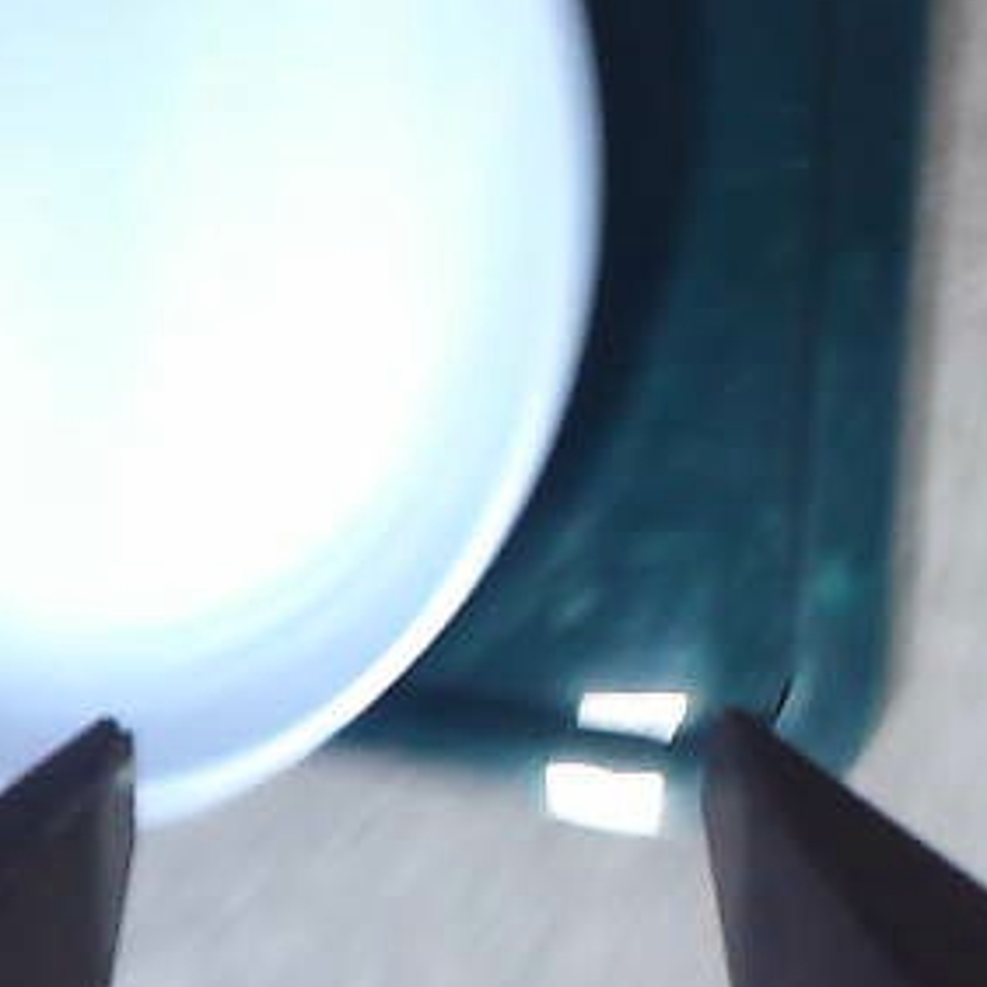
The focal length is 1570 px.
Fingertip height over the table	4.6 inches
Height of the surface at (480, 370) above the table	0.7 inches
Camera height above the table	9.0 inches
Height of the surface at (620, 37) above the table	0.0 inches
